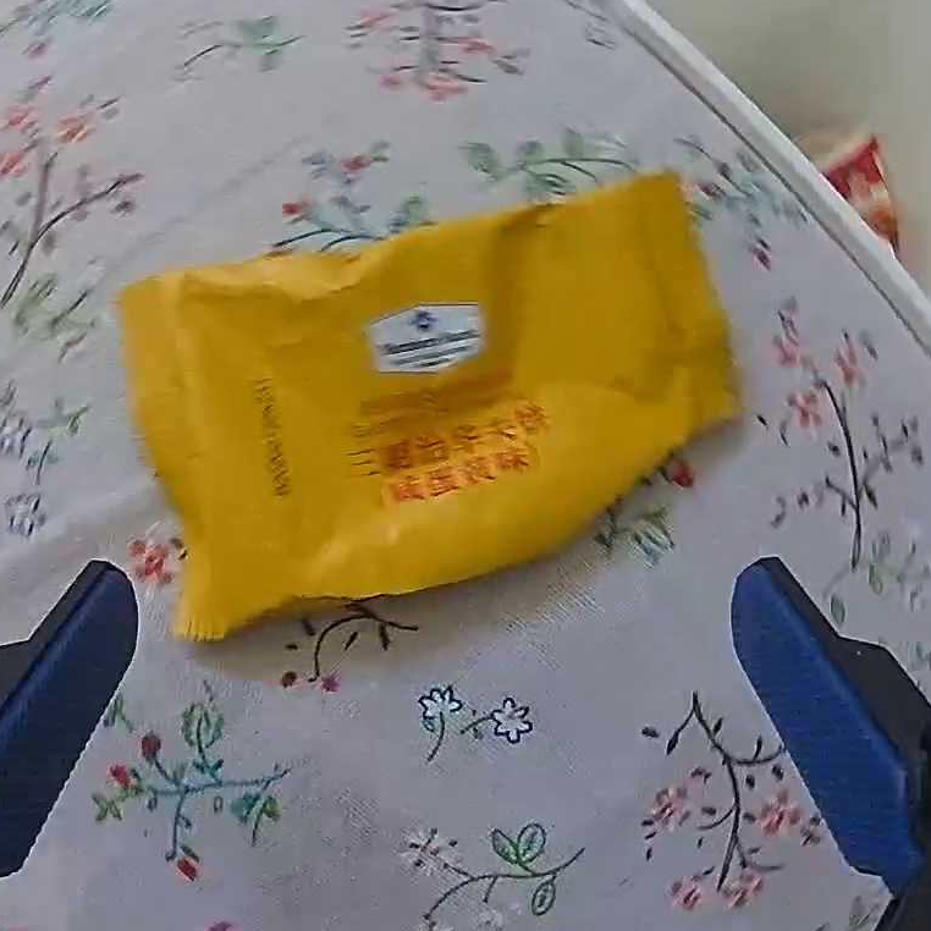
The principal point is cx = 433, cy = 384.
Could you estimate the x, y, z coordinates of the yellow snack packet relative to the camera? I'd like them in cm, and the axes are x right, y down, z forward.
(-0.2, 0.4, 15.1)
